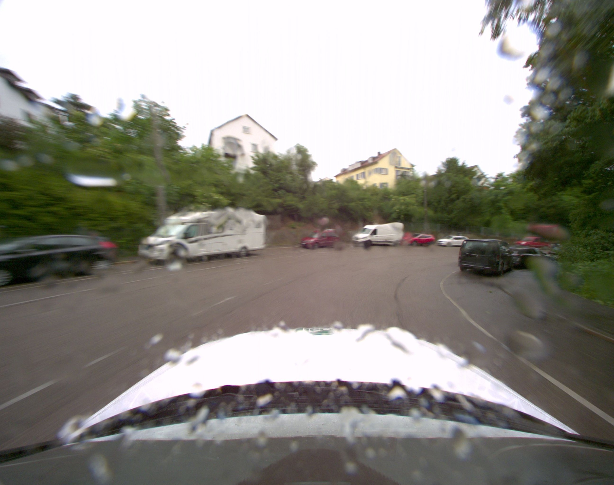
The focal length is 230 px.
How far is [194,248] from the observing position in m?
12.0

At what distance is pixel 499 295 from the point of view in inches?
293

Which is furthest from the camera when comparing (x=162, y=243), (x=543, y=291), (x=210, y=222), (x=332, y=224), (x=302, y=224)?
(x=332, y=224)

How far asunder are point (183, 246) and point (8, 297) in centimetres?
620

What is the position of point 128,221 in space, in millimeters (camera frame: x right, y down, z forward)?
(-10442, -1113, 13163)

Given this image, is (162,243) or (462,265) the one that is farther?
(462,265)

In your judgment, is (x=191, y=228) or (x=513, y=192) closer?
(x=191, y=228)

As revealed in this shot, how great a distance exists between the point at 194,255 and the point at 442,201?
34264mm

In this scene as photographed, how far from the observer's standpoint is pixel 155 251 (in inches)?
422

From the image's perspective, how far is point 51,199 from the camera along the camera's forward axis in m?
10.5

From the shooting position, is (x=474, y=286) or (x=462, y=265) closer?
(x=474, y=286)

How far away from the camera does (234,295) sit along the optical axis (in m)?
5.96

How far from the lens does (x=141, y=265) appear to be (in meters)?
10.7

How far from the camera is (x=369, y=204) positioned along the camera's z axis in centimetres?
3130

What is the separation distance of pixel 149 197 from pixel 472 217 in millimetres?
39338

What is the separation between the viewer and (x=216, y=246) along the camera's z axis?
43.0 ft

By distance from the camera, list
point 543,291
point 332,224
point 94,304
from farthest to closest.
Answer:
point 332,224, point 543,291, point 94,304

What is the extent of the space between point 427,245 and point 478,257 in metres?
19.1

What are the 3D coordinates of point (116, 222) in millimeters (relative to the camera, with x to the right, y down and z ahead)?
(-10871, -1000, 12832)

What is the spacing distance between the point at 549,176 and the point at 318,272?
696 inches

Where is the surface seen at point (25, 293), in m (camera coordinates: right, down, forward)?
(-7.26, 1.31, 5.83)

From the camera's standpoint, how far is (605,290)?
249 inches

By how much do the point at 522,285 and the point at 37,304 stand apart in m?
14.5
